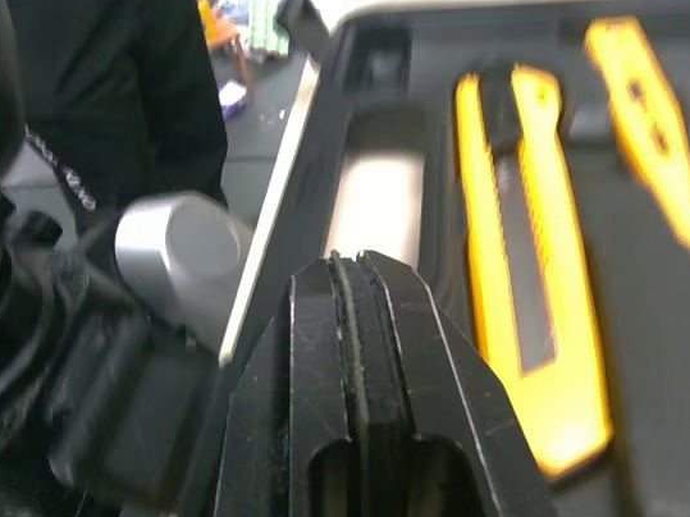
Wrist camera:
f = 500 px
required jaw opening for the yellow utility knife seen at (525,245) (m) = 0.028
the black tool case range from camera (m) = 0.200
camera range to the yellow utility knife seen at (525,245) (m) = 0.127
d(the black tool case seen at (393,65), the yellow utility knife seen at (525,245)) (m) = 0.101
